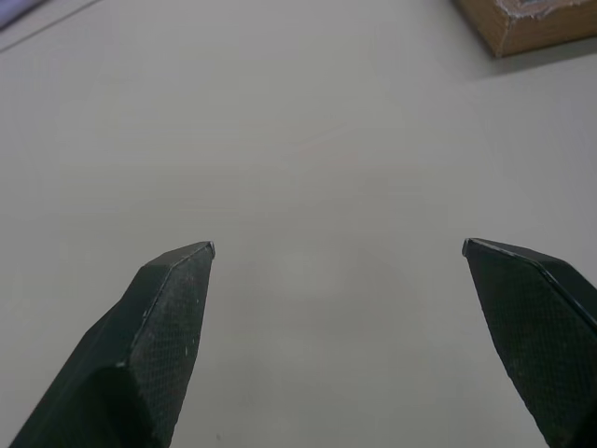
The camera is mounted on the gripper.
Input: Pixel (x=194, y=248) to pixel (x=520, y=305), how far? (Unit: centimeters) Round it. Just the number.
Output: 7
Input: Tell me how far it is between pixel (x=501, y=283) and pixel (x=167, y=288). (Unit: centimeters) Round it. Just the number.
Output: 7
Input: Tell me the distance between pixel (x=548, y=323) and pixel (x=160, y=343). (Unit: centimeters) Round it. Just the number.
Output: 7
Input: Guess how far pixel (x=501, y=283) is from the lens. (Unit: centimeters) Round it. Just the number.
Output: 8
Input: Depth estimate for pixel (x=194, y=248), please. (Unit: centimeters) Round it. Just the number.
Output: 9
